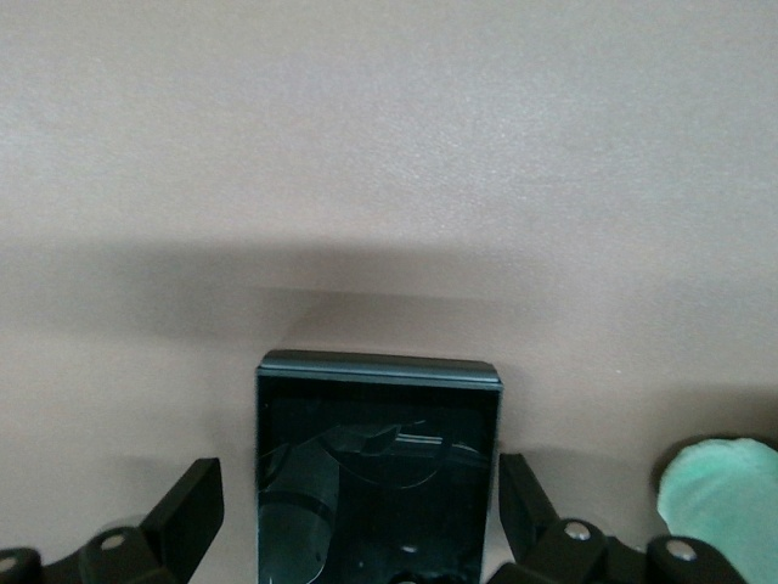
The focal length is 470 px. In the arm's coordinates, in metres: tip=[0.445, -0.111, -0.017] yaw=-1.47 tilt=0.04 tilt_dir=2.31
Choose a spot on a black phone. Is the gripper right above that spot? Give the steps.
Black phone: pixel (378, 450)
Going straight down, the gripper lands at: (360, 465)
Gap right in the picture ~ 0.008 m
Gap up in the picture ~ 0.017 m
Picture right, in the arm's axes = (cos(yaw), sin(yaw)) = (cos(-1.47), sin(-1.47)) = (0.101, -0.995)
Picture up, in the arm's axes = (-sin(yaw), cos(yaw)) = (0.995, 0.101)
Move = gap right * picture right + gap up * picture up = 0.008 * (0.101, -0.995) + 0.017 * (0.995, 0.101) = (0.018, -0.006) m
Target = tip + move = (0.445, -0.111) + (0.018, -0.006) = (0.463, -0.117) m
Length of the move = sqrt(0.018**2 + (-0.006)**2) = 0.019 m
Lined up (within 0.02 m)? 0.019 < 0.02, so yes
